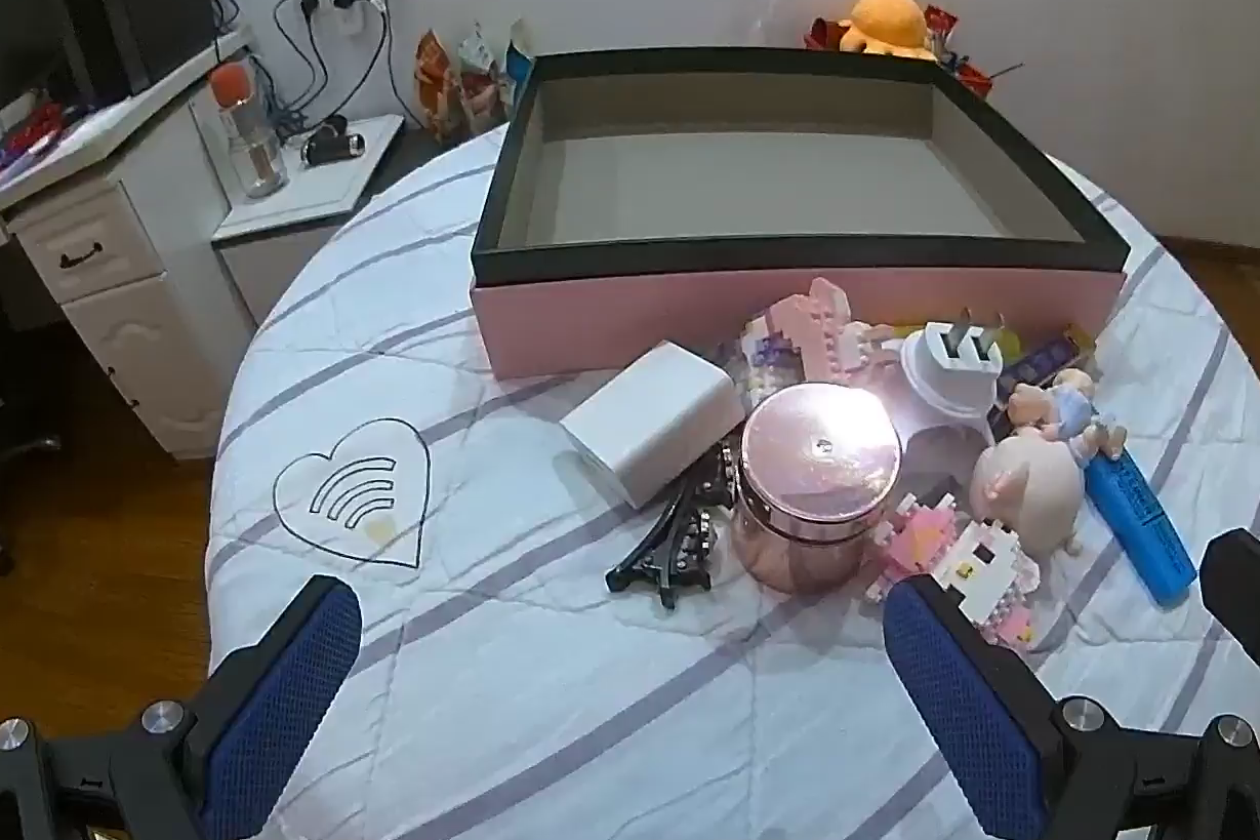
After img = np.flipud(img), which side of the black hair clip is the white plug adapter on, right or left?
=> right
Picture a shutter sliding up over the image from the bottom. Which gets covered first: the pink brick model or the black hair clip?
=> the black hair clip
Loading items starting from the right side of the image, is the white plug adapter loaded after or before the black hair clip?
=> before
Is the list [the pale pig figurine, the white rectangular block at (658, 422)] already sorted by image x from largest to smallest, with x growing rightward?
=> yes
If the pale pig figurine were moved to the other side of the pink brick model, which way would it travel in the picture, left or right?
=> left
